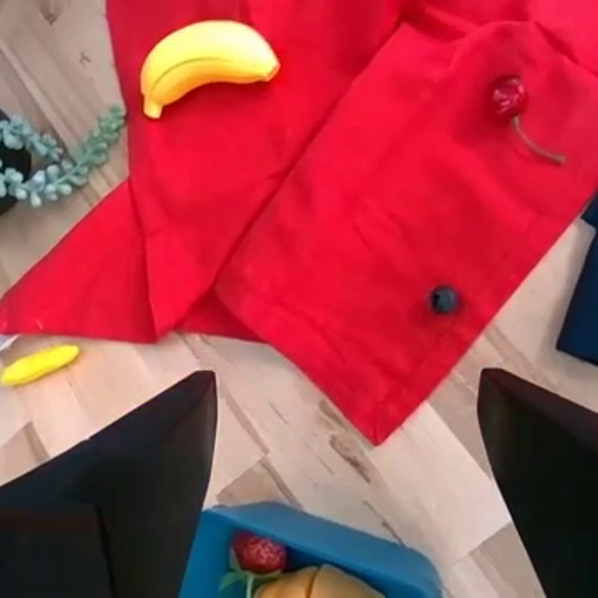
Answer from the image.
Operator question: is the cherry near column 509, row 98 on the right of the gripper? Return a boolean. True
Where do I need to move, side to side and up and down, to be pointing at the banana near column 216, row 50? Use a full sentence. For a straight-on approach to the banana near column 216, row 50, shift the end effector 6.3 cm to the left and 8.3 cm up.
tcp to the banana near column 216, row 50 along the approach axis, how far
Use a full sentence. The along-axis distance from the fingertips to the banana near column 216, row 50 works out to 25.9 cm.
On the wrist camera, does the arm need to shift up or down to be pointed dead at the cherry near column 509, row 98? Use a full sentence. In the camera picture, the jaws need to travel toward the cherry near column 509, row 98 by going up.
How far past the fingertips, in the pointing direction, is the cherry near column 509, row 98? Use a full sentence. Ignoring sideways offset, the cherry near column 509, row 98 is ahead of the fingertips along the approach axis by 19.9 cm.
